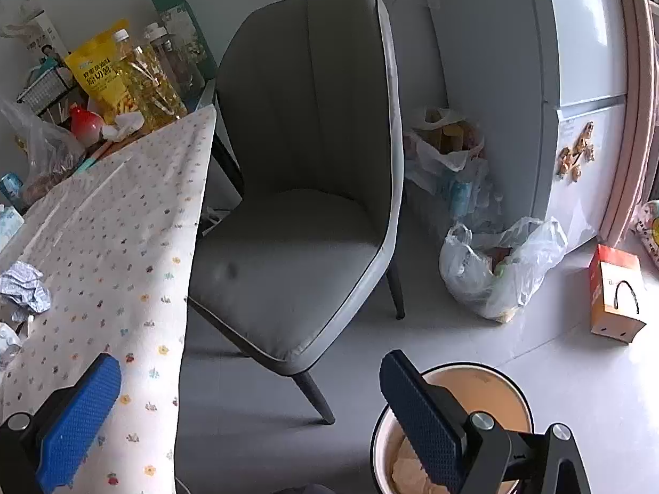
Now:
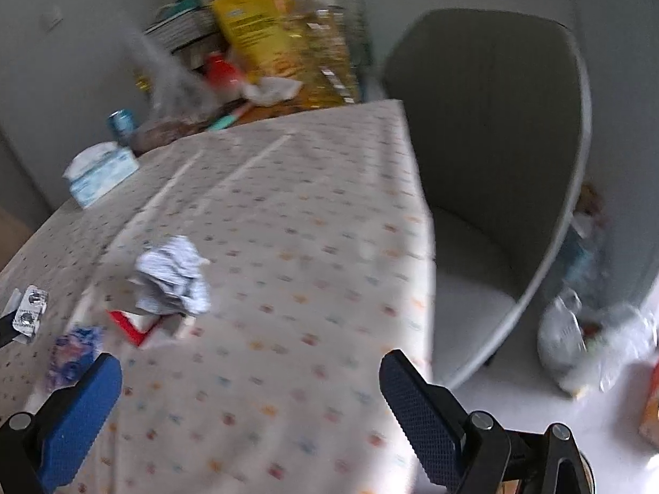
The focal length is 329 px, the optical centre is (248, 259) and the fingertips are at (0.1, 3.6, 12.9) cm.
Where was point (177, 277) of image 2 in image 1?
[22, 290]
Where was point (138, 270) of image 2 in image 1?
out of view
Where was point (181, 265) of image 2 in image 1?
[23, 281]
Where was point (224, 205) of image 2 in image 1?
[71, 232]
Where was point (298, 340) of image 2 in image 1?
[94, 307]
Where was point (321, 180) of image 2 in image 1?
[133, 192]
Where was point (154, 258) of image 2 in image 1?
[3, 280]
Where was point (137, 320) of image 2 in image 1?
[12, 328]
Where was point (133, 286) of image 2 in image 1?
[6, 307]
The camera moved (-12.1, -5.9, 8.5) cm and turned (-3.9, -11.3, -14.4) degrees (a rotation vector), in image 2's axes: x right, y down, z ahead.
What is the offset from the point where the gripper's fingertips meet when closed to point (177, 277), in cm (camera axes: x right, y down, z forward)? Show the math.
Same point in image 1: (22, 290)
Lens distortion: too large to triangulate
Depth ≈ 24.8 cm
Right of the camera = (x − centre x) × depth / focal length = (177 − 248) × 24.8 / 329 = -5.4 cm
Down from the camera = (y − centre y) × depth / focal length = (277 − 259) × 24.8 / 329 = 1.4 cm
From the fingertips = (right, down, depth) − fingertips = (-5.4, 1.4, 24.8) − (0.1, 3.6, 12.9) = (-5.5, -2.2, 11.9) cm
Would closing now pinch that exact spot? no
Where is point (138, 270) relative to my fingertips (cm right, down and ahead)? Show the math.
Same point in image 1: out of view, so can't triangulate
Depth ≈ 22.7 cm
Right of the camera ≈ -7.9 cm
Down from the camera ≈ 0.8 cm
From the fingertips = (right, down, depth) − fingertips = (-7.9, 0.8, 22.7) − (0.1, 3.6, 12.9) = (-8.0, -2.8, 9.8) cm
Would closing now pinch that exact spot? no
